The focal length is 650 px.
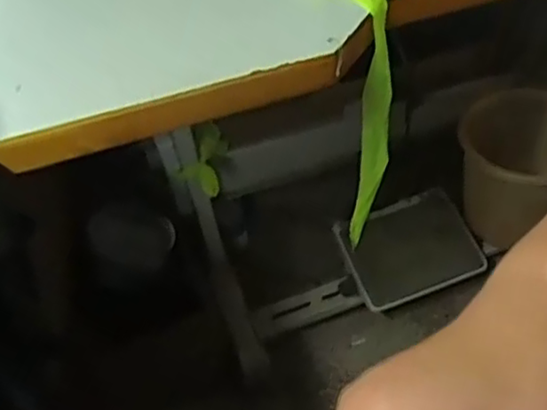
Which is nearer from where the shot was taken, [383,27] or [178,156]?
[383,27]

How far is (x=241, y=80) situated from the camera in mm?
625

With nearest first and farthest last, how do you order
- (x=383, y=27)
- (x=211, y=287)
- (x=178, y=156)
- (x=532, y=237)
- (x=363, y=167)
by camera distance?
1. (x=532, y=237)
2. (x=383, y=27)
3. (x=363, y=167)
4. (x=178, y=156)
5. (x=211, y=287)

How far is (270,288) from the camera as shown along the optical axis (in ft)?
4.79

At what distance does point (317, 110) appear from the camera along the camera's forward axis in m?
1.24

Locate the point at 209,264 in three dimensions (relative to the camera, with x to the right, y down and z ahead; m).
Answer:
(-0.116, 0.110, 1.213)

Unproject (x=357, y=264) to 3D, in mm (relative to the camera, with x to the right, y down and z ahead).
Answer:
(168, 120, 1278)

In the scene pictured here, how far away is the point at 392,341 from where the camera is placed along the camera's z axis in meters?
1.24

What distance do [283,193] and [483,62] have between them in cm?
50.1

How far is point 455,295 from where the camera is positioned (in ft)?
4.06

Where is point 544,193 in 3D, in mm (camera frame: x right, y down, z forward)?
(524, -23, 1201)

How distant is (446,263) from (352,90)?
413 millimetres

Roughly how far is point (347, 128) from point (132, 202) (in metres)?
0.43

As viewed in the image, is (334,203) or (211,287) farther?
(334,203)

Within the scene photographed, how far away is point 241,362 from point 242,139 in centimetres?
40.8

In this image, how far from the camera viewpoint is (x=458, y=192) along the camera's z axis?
1373 mm

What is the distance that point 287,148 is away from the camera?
1287mm

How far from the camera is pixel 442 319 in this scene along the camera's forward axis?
125.3cm

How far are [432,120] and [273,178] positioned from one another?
13.53 inches

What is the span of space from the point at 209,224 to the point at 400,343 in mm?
434

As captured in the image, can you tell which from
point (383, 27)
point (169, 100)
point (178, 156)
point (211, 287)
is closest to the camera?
point (169, 100)

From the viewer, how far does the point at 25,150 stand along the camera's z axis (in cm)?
60.5

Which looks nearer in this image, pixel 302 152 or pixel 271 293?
pixel 302 152
